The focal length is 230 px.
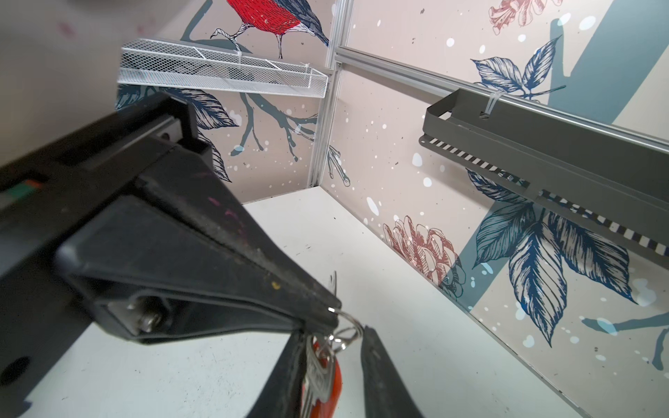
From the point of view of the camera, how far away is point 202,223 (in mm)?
75

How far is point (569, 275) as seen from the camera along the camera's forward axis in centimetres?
44.8

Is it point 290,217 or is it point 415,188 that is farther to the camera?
point 290,217

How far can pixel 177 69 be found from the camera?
1.547ft

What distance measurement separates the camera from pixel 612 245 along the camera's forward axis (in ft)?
1.312

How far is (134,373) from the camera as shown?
0.348 metres

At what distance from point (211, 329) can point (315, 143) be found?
2.645ft

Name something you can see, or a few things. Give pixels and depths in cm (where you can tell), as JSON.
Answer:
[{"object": "small metal ring", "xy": [349, 320]}, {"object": "red-orange tag", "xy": [334, 379], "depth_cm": 9.6}]

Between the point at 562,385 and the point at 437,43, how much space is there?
2.395 feet

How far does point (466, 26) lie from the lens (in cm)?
48.5

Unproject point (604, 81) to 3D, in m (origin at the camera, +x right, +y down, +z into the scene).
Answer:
(0.426, -0.183, 0.369)

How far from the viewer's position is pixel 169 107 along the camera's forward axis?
100 mm

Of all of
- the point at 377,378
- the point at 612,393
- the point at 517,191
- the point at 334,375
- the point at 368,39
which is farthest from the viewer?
the point at 368,39

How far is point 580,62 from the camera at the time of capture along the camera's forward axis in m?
0.385

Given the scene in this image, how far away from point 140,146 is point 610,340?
703 millimetres

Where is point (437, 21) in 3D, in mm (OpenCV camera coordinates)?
(230, -383, 520)

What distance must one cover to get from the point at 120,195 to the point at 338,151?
789 mm

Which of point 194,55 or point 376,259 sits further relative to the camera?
point 376,259
